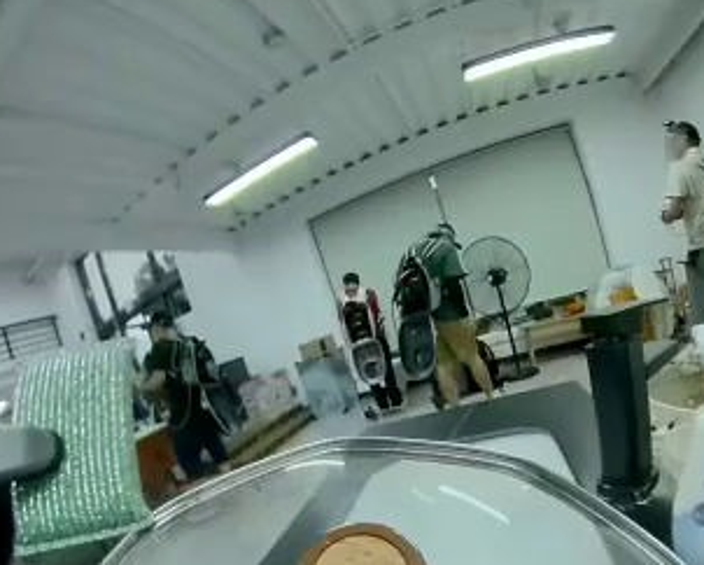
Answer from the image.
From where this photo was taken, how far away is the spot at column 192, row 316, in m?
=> 5.232 m.
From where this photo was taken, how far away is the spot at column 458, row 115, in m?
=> 4.102 m.
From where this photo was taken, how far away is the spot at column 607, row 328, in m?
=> 0.267 m.
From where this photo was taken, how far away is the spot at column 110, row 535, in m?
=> 0.135 m.
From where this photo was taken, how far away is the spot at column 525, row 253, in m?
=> 4.007 m.
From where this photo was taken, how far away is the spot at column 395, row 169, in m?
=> 4.429 m.
